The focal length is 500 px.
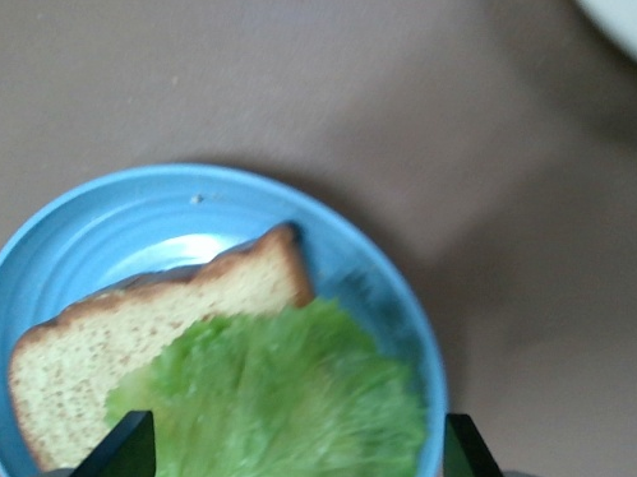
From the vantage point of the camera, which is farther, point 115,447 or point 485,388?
point 485,388

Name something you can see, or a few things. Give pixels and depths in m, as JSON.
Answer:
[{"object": "lettuce leaf", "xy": [272, 434], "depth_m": 0.176}]

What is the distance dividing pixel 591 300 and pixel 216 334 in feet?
0.499

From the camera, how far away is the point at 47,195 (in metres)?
0.221

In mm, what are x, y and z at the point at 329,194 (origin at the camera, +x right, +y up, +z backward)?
(5, 18, -204)

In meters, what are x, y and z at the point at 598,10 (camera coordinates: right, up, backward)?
(0.091, 0.074, -0.156)

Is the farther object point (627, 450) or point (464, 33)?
point (627, 450)

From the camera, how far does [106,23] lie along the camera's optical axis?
0.201 meters

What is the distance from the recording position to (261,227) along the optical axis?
19.7 centimetres

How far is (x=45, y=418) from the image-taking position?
21.8 cm

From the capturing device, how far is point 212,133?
205mm

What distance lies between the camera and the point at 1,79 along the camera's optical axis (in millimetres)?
212

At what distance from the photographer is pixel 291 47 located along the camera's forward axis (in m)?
0.193

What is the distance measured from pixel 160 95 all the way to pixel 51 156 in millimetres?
57

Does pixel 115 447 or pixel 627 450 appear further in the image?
pixel 627 450

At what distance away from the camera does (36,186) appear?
8.71 inches

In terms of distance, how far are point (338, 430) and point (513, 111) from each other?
0.137 m

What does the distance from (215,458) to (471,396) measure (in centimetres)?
11.3
